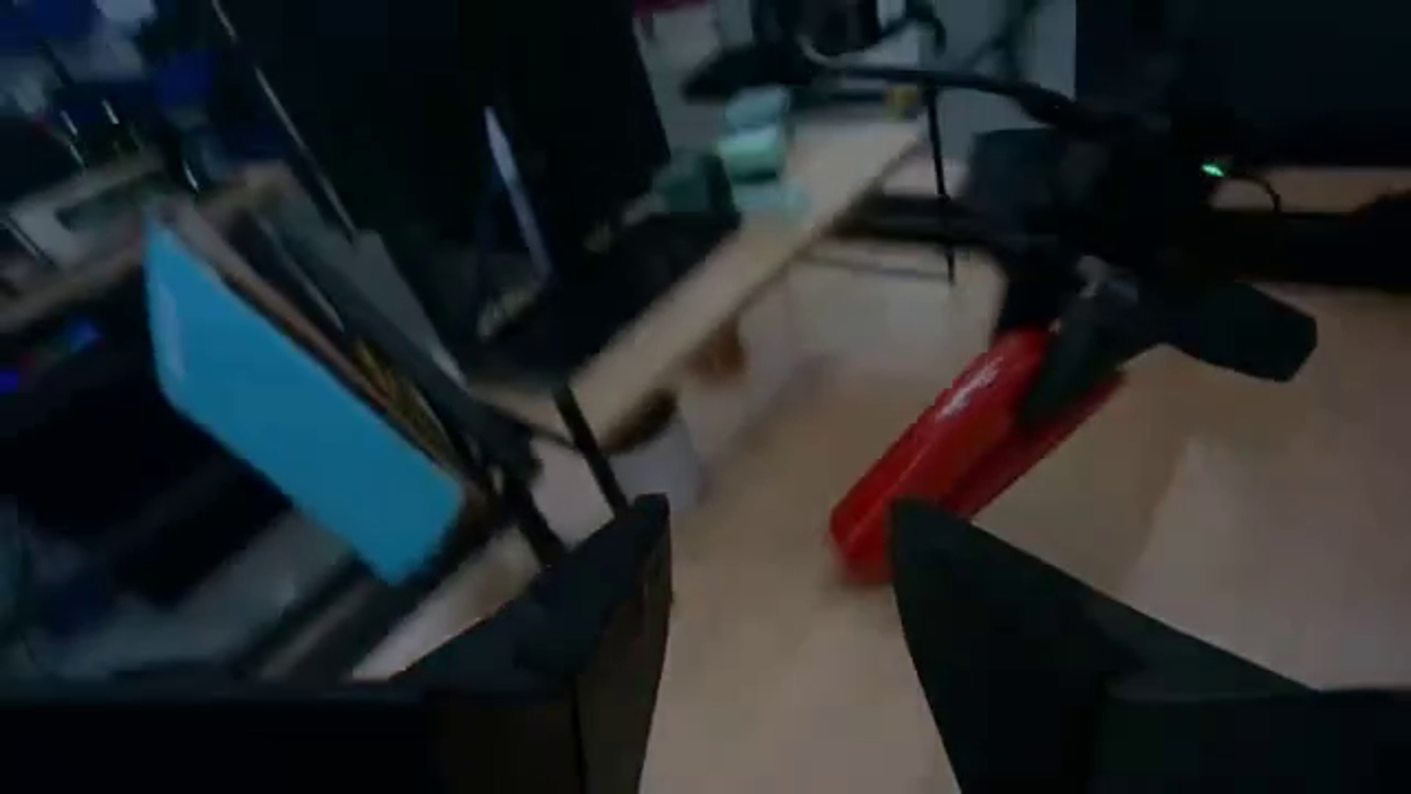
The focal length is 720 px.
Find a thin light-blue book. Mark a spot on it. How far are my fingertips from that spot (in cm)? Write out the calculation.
Where the fingertips would meet: at (776, 528), depth ≈ 11.0 cm
Thin light-blue book: at (248, 384), depth ≈ 43.2 cm
Forward = object depth - fingertip depth = 43.2 - 11.0 = 32.2 cm
Right of the fingertips ≈ -29.2 cm
Down from the fingertips ≈ -3.1 cm
Straight-line distance = sqrt(forward^2 + right^2 + down^2) = sqrt(32.2^2 + (-29.2)^2 + (-3.1)^2) = 43.6 cm
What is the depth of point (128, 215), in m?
2.095
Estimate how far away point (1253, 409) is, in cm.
45.1
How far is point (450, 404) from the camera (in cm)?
42.2
